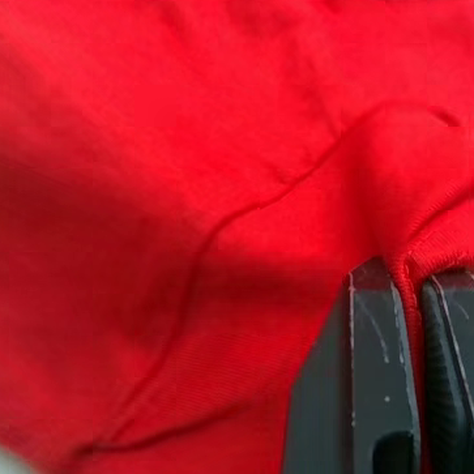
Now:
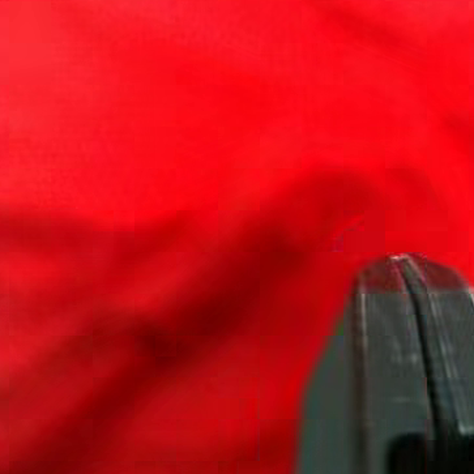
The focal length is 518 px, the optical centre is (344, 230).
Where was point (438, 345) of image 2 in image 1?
on the gripper
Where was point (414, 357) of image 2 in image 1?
on the gripper
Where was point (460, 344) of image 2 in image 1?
on the gripper
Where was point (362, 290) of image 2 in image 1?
on the gripper
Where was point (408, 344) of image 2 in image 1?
on the gripper
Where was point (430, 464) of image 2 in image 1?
on the gripper
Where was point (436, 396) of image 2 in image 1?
on the gripper
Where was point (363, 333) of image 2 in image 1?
on the gripper
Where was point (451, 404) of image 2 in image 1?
on the gripper
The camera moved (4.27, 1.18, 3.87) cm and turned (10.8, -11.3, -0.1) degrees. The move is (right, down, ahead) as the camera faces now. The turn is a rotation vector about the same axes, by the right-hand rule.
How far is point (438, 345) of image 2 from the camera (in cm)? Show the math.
In image 1: it moves with the camera, so can't triangulate
Depth by eye ≈ 6.5 cm
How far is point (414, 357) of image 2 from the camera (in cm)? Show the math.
In image 1: it moves with the camera, so can't triangulate
Depth by eye ≈ 6.4 cm
